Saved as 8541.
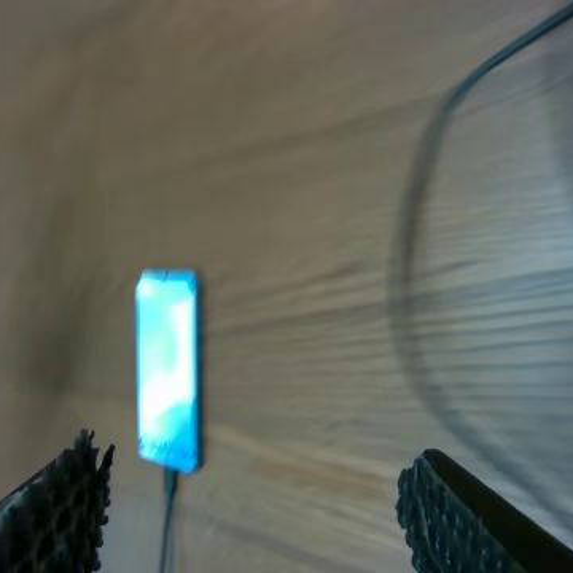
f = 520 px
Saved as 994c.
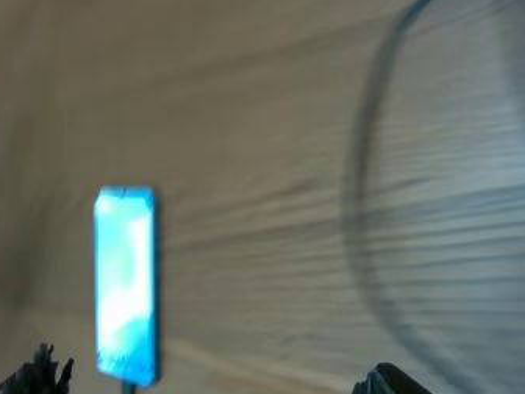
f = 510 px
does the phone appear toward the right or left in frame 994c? Left.
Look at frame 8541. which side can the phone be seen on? Left.
